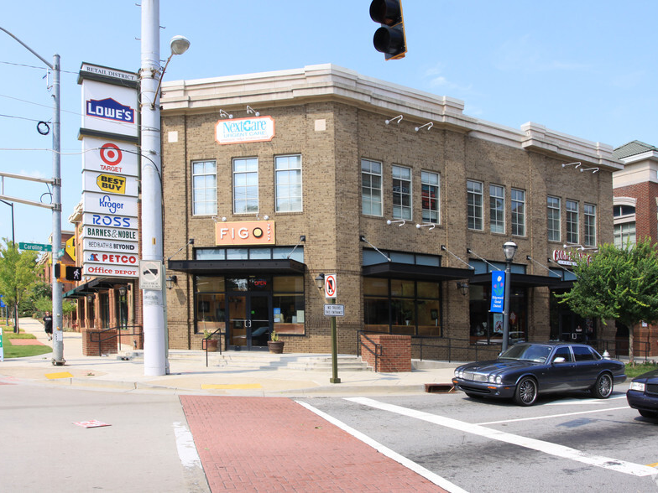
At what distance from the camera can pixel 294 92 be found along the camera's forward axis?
69.1ft

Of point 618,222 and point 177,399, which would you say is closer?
point 177,399

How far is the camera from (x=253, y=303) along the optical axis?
21.6m

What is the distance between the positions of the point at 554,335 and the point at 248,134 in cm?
1787

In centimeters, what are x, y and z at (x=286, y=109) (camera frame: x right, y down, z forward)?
(-159, -515, 2149)

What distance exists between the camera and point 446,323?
928 inches

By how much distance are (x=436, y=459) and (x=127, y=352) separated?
17.7 m

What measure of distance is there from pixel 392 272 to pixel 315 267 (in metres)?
2.81

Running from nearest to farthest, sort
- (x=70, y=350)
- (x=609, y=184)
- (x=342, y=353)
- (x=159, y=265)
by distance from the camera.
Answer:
1. (x=159, y=265)
2. (x=342, y=353)
3. (x=70, y=350)
4. (x=609, y=184)

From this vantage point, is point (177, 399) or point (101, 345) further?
point (101, 345)

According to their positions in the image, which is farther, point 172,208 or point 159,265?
point 172,208

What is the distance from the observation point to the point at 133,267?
19.0 metres

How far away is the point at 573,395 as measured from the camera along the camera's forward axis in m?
14.6

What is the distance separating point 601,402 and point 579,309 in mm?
10863

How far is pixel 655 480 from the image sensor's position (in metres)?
6.82

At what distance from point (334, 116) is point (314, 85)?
4.46ft

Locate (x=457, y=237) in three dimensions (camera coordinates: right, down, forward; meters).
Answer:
(5.47, -0.38, 24.35)

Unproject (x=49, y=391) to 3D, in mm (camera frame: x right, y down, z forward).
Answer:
(-6695, 3463, 13682)

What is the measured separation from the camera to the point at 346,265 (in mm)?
20956

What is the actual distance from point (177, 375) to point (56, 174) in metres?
8.33

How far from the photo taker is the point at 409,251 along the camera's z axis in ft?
75.2

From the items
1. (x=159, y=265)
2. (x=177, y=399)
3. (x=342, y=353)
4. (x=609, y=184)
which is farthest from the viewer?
(x=609, y=184)

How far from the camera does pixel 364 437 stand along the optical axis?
354 inches
